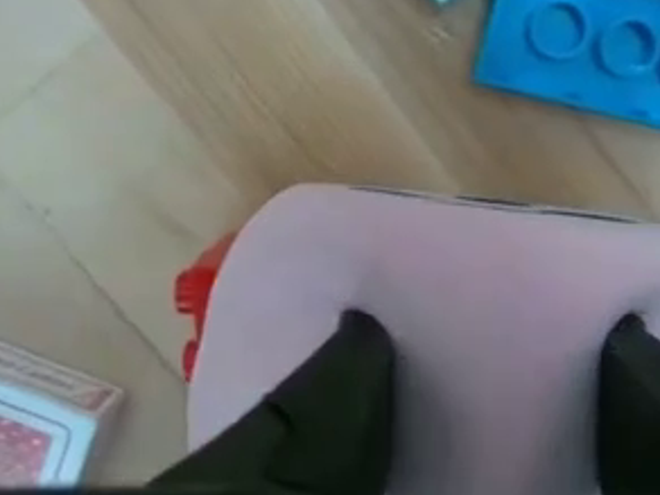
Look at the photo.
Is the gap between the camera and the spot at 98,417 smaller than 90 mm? no
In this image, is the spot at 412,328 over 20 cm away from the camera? no
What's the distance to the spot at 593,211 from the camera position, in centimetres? 16.6
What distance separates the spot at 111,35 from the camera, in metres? 0.170
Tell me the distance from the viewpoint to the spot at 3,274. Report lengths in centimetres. 19.0
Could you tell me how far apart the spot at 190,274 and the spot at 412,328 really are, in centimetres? 7.1
